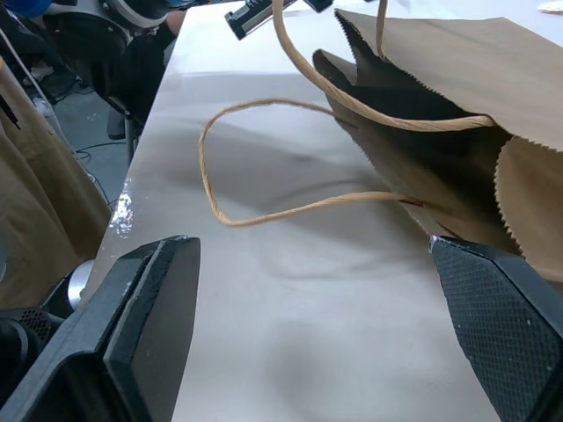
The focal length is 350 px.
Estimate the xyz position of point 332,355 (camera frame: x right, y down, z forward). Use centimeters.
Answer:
(2.4, 6.2, 14.8)

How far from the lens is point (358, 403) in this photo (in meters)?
0.132

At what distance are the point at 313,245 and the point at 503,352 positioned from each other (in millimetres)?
128

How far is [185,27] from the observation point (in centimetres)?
51.5

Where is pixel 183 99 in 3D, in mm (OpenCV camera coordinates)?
(-94, -112, 348)

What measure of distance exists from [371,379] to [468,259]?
8.0 cm

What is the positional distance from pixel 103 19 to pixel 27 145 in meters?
0.577

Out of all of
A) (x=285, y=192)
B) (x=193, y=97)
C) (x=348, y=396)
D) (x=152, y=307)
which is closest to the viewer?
(x=152, y=307)

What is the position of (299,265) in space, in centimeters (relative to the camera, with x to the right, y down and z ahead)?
(1.2, 3.0, 18.6)

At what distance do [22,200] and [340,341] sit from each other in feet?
2.457

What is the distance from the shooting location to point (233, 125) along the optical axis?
0.295 meters

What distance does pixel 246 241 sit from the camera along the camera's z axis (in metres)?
0.202

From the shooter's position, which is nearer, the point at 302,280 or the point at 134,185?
the point at 302,280

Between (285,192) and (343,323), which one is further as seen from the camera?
(285,192)

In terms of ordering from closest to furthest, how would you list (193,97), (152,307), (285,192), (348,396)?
(152,307)
(348,396)
(285,192)
(193,97)

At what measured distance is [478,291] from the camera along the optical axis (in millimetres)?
78

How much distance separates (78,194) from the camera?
2.710 feet

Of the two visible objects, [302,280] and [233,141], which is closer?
[302,280]

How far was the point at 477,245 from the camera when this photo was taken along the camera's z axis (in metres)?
0.084

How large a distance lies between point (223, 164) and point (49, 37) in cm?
19.1

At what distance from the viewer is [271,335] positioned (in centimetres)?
15.8

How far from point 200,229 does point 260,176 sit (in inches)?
2.28

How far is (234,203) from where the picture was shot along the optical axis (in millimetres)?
226
